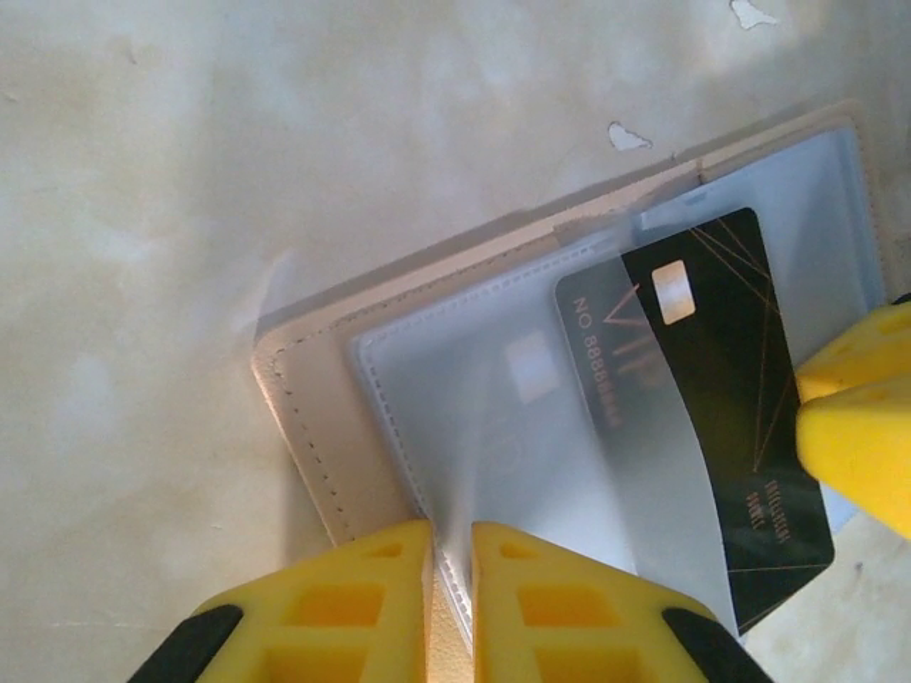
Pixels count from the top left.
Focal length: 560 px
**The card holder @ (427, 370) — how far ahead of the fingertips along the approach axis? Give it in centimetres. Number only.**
1.5

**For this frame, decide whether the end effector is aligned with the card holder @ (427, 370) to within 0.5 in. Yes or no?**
No

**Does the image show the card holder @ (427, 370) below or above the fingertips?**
Above

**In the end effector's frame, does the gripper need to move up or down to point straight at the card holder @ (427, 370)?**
up

